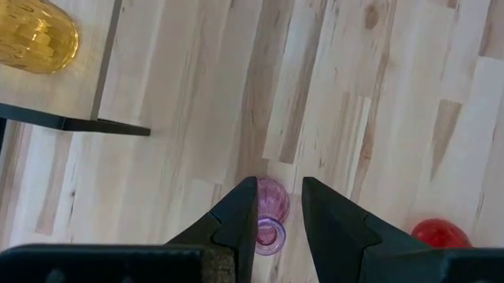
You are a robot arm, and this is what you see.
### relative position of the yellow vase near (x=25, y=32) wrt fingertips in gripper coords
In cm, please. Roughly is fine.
17 left; 6 up; 11 forward

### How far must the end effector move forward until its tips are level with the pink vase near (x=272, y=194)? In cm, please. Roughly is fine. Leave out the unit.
25

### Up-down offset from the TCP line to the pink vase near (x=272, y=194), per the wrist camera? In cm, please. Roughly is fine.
15 down

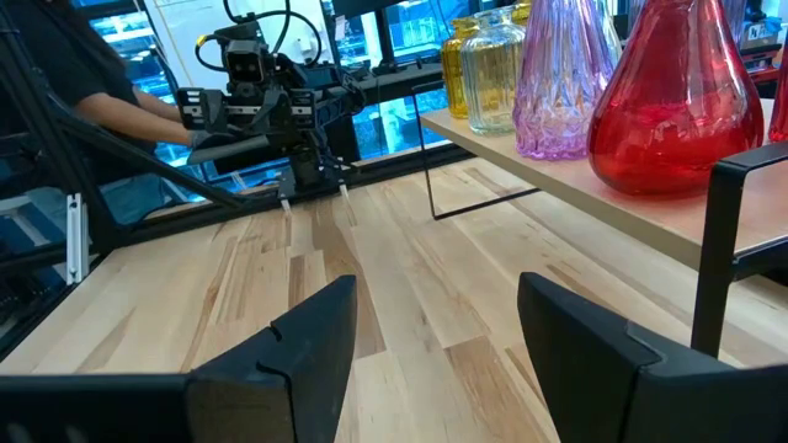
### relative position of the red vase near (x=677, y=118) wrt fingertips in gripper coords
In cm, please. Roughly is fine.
11 right; 4 up; 8 forward

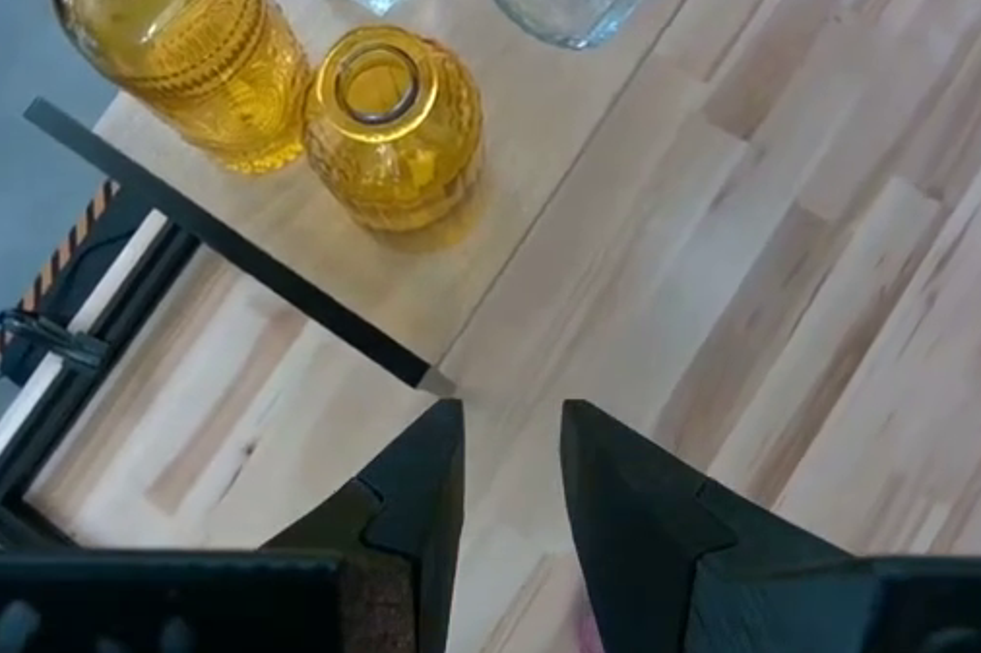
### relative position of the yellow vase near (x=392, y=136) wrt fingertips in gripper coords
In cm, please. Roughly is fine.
3 left; 4 up; 9 forward

